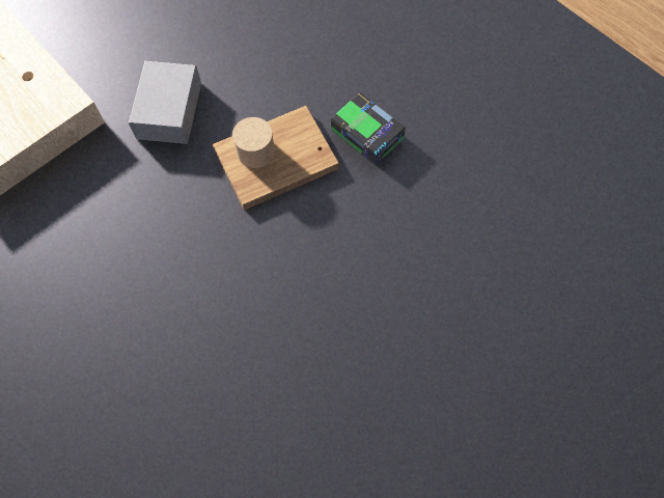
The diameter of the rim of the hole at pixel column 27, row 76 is 0.4 inches.
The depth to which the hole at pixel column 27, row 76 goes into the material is 0.4 inches.
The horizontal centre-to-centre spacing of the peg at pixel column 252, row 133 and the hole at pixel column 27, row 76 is 8.8 inches.
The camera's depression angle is 67 degrees.
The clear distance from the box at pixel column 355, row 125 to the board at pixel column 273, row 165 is 0.5 inches.
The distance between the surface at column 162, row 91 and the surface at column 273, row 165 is 5.0 inches.
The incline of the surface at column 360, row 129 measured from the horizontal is 0 degrees.
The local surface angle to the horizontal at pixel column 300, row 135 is 0 degrees.
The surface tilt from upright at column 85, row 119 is 0 degrees.
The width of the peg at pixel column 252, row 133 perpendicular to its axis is 1.4 inches.
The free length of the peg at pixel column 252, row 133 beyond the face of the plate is 1.2 inches.
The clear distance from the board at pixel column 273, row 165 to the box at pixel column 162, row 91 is 1.0 inches.
